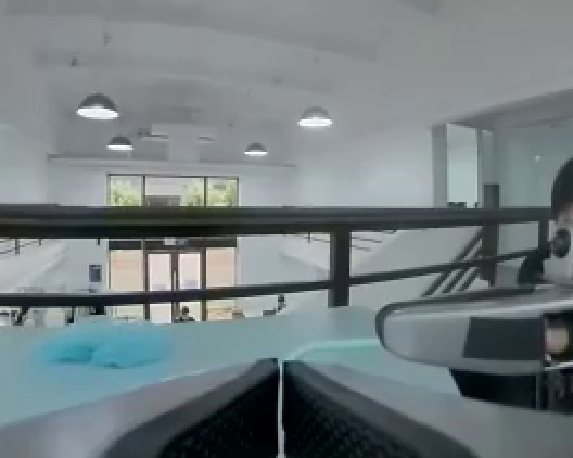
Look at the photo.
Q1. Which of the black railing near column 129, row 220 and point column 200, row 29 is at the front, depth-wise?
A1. the black railing near column 129, row 220

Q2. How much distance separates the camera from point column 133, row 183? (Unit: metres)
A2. 6.771 m

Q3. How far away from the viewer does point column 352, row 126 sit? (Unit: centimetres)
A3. 653.6 cm

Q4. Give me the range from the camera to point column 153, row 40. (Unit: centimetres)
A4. 458.9 cm

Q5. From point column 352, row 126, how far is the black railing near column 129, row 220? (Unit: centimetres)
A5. 640.0 cm

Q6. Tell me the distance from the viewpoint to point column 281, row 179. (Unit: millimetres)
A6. 7555 mm

